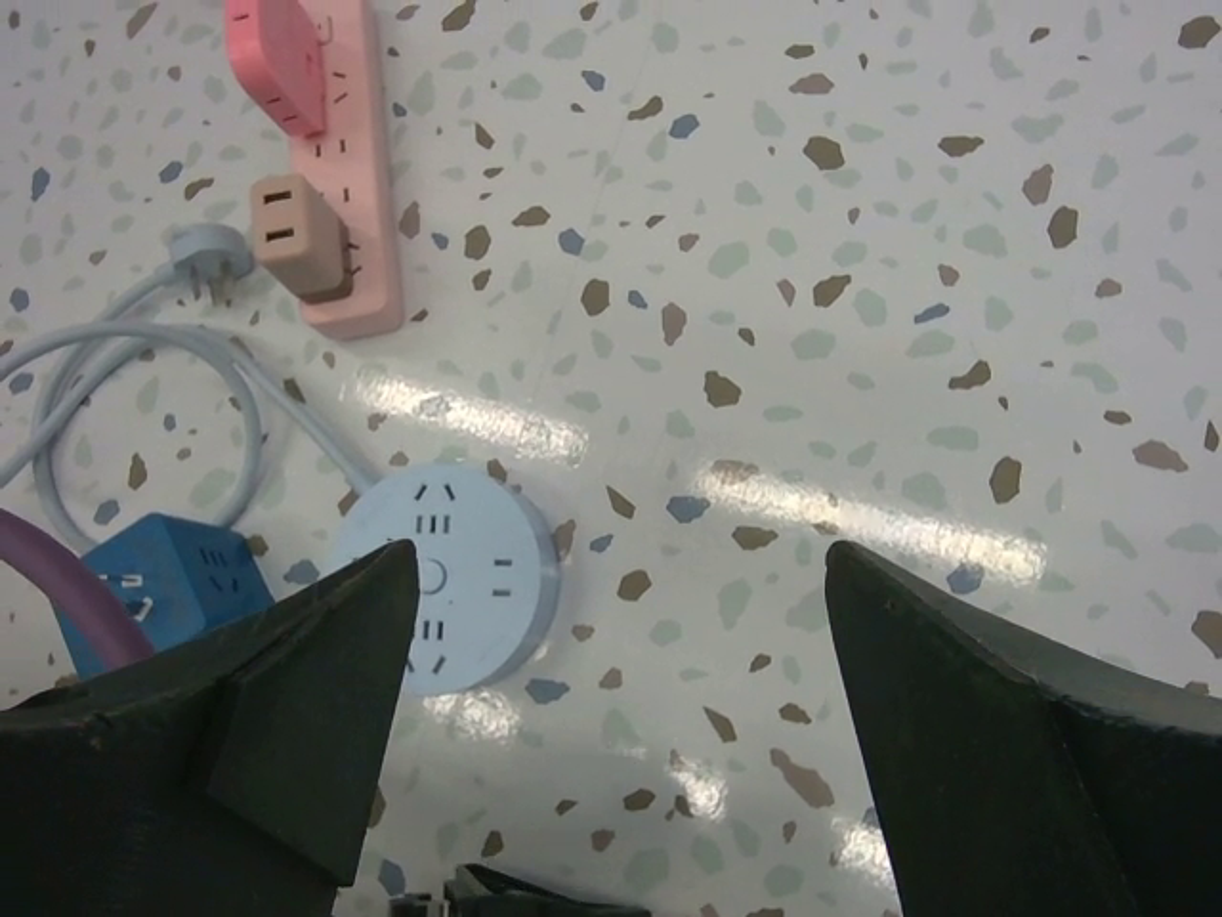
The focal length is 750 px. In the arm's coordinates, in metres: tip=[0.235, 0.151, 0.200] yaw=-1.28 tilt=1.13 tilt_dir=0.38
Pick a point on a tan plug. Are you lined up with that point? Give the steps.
Tan plug: at (300, 234)
Going straight down, the gripper lands at: (704, 613)
Error right in the image ≈ -0.159 m
Error up in the image ≈ 0.154 m
Image right, in the arm's axes = (cos(yaw), sin(yaw)) = (cos(-1.28), sin(-1.28)) = (0.287, -0.958)
Image up, in the arm's axes = (-sin(yaw), cos(yaw)) = (0.958, 0.287)
Move = error right × image right + error up × image up = -0.159 × (0.287, -0.958) + 0.154 × (0.958, 0.287) = (0.102, 0.197) m
Target = tip + move = (0.235, 0.151) + (0.102, 0.197) = (0.337, 0.348) m
Length of the move = √(0.102² + 0.197²) = 0.222 m
Lined up (within 0.02 m)? 0.222 ≥ 0.02, so no
